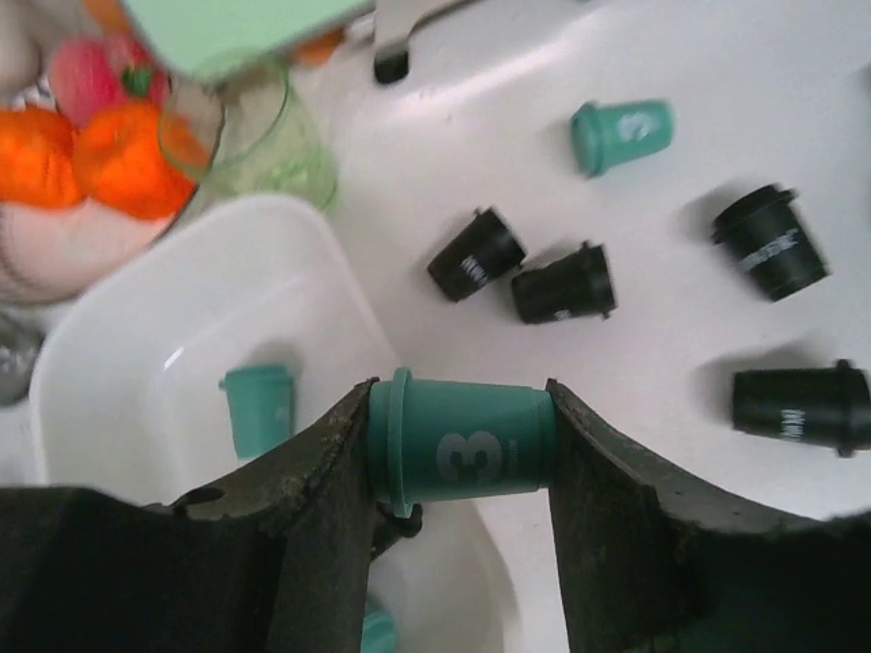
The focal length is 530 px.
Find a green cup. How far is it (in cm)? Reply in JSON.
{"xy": [613, 135], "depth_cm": 25.1}
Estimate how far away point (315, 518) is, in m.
0.077
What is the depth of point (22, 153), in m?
0.319
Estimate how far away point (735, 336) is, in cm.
23.2
